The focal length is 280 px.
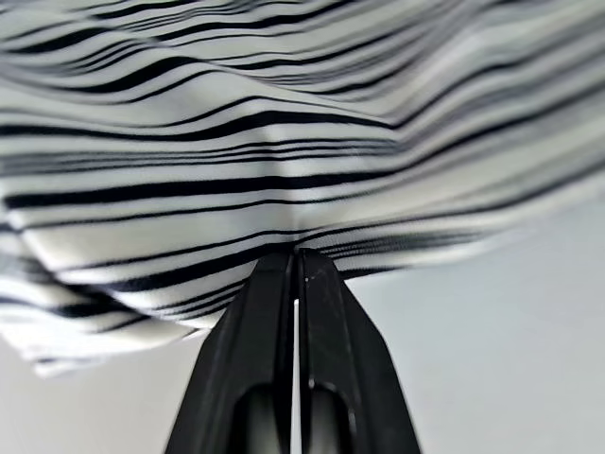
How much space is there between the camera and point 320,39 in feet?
0.371

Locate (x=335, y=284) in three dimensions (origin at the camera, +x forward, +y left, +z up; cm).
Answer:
(7.1, -0.8, -1.0)

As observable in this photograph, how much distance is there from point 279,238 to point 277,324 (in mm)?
36

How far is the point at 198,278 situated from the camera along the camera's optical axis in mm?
82

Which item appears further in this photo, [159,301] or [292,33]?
[292,33]

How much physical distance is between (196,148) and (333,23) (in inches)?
3.07

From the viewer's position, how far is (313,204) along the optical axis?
0.094 meters

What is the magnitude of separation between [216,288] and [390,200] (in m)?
0.062

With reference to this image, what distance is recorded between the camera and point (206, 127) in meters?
0.094

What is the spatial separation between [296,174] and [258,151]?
0.015m

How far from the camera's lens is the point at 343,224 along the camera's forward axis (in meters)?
0.095

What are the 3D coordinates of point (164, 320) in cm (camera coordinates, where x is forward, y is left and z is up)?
(7.8, 3.8, -2.1)

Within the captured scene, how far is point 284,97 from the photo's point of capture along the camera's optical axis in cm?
10.0

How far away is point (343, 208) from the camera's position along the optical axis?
95 mm

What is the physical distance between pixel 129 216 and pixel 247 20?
0.091m

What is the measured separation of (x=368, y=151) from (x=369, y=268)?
40 mm

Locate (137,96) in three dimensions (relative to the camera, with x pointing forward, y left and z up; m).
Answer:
(0.094, 0.055, 0.048)

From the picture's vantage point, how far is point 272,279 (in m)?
0.072

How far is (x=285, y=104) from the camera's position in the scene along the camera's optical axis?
0.326ft

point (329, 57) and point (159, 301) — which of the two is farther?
point (329, 57)
